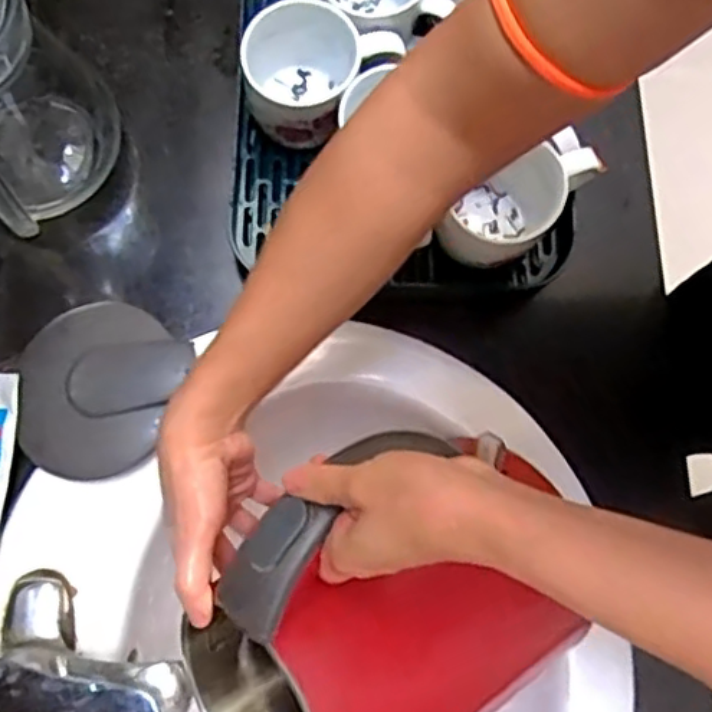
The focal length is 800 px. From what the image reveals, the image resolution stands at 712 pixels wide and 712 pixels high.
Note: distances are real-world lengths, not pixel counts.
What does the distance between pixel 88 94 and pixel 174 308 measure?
0.192 metres

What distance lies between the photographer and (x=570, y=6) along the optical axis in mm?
303

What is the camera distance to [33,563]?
0.534 m

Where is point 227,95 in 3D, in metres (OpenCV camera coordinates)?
(-0.102, -0.206, 0.624)

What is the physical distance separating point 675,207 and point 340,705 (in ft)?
1.451

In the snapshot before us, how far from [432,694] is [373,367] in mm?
228

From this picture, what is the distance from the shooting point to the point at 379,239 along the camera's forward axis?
388 millimetres

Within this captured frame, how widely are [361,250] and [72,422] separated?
262mm

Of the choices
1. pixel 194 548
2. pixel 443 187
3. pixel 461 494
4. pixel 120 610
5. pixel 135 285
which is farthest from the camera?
pixel 135 285

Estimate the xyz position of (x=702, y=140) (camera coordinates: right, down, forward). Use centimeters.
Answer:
(24.7, -15.4, 58.2)

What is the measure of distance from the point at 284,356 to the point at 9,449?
23.6 centimetres

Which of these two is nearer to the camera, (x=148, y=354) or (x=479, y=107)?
(x=479, y=107)

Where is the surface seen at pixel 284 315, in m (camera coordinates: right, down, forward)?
(-0.037, -0.021, 0.404)

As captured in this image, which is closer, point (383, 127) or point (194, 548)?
point (383, 127)

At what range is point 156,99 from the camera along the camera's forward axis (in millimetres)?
623

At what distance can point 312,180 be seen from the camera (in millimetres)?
385

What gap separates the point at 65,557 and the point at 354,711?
0.241 m

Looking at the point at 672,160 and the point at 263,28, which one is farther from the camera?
the point at 672,160

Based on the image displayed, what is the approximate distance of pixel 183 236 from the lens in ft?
1.979

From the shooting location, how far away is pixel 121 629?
537 millimetres

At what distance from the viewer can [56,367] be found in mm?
553

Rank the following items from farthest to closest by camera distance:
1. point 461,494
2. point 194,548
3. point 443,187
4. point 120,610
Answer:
point 120,610
point 194,548
point 443,187
point 461,494

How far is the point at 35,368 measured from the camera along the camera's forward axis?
1.816 feet
